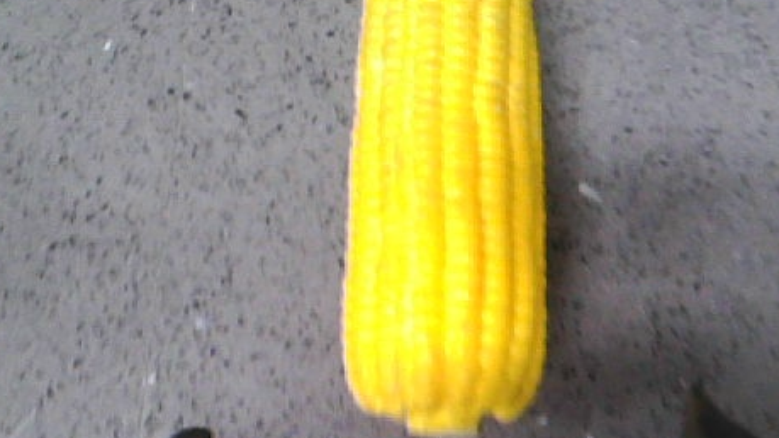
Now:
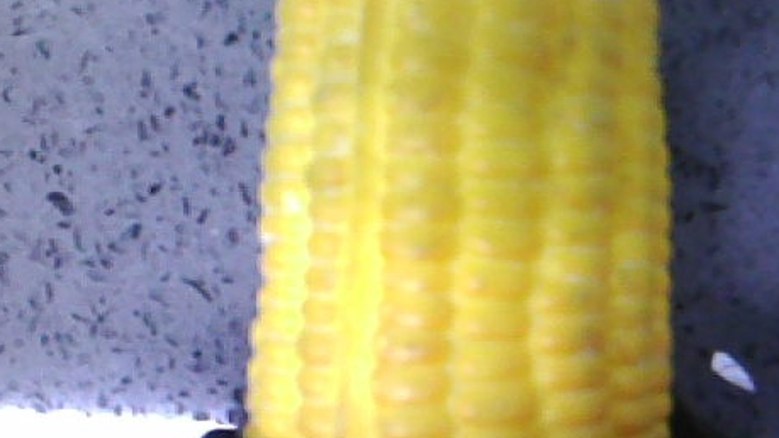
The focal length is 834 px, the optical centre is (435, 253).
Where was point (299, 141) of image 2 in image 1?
[375, 37]
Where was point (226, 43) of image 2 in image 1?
[328, 35]
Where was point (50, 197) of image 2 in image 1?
[235, 112]
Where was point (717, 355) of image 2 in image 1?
[586, 184]
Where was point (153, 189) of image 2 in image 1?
[289, 106]
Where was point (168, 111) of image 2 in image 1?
[298, 68]
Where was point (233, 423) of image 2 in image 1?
[328, 224]
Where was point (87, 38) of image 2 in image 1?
[258, 34]
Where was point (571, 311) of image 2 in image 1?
[492, 94]
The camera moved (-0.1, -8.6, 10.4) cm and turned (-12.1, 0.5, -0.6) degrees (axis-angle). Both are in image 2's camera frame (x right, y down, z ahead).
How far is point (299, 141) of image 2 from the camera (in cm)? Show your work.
Match in image 1: (375, 37)
Lens distortion: small
Corrected for the turn = (375, 37) rotated by (12.1, -0.5, 0.6) degrees = (366, -166)
Disparity in y = -166 - 141 = -307 px
Pixels from centre = -166 - 253 = -419 px
Depth = (focal length · move down - pixels from centre · move ahead) / disparity = (834 · (-8.6) - (-419) · 10.4) / (-307) = (-7172.4 - (-4357.6)) / (-307) = -2814.8 / (-307) = 9.2 cm
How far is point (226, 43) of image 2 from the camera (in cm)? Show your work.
Match in image 1: (328, 35)
Lens distortion: small
Corrected for the turn = (328, 35) rotated by (12.1, -0.5, 0.6) degrees = (315, -169)
Disparity in y = -169 - 43 = -212 px
Pixels from centre = -169 - 253 = -422 px
Depth = (focal length · move down - pixels from centre · move ahead) / disparity = (834 · (-8.6) - (-422) · 10.4) / (-212) = (-7172.4 - (-4388.8)) / (-212) = -2783.6 / (-212) = 13.1 cm
